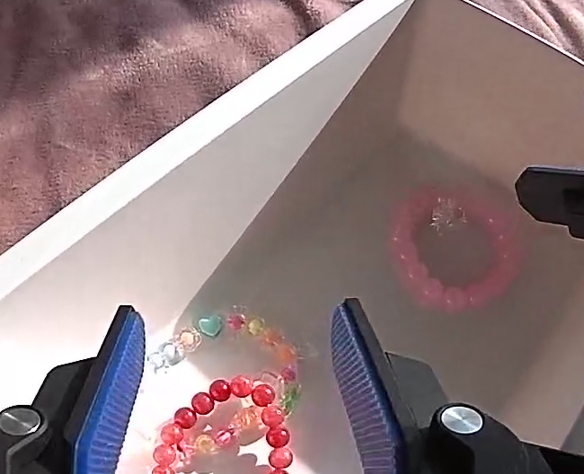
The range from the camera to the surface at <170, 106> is 33 cm.
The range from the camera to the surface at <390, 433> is 8 cm.
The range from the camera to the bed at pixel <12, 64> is 35 cm.
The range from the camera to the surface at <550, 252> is 29 cm.
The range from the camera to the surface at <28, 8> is 38 cm.
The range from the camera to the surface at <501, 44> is 26 cm.
